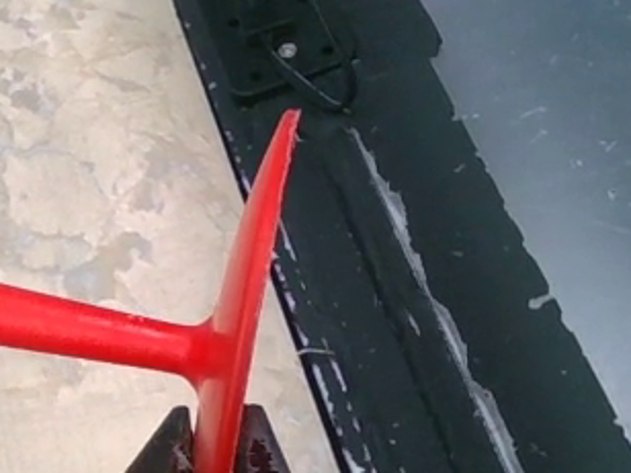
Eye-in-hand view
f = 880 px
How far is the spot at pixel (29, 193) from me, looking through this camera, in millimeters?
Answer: Approximately 457 millimeters.
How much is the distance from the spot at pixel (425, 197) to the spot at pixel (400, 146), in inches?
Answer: About 1.2 inches, straight-line.
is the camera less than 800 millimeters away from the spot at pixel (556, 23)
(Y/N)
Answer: Y
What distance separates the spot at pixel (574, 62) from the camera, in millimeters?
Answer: The camera is 451 millimeters from the spot at pixel (574, 62).
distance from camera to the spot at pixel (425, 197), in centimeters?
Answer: Roughly 42.2 centimeters.
